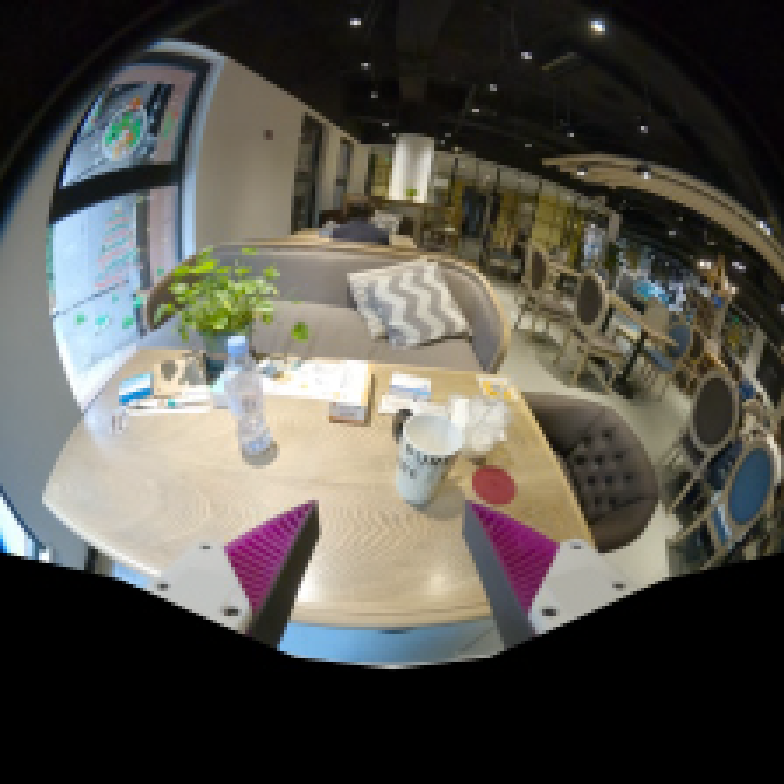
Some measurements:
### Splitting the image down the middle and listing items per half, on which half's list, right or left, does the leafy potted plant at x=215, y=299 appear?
Left

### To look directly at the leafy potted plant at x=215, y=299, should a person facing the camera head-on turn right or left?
Right

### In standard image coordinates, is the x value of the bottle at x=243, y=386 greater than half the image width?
No

